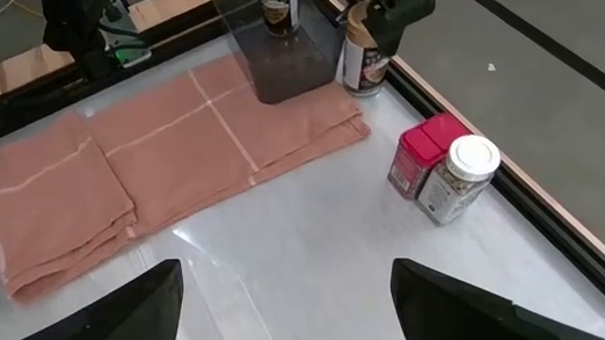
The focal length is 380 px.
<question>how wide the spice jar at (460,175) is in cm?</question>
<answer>4.9 cm</answer>
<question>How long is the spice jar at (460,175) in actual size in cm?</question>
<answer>10.6 cm</answer>
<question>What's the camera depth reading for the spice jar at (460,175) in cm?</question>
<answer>35.7 cm</answer>
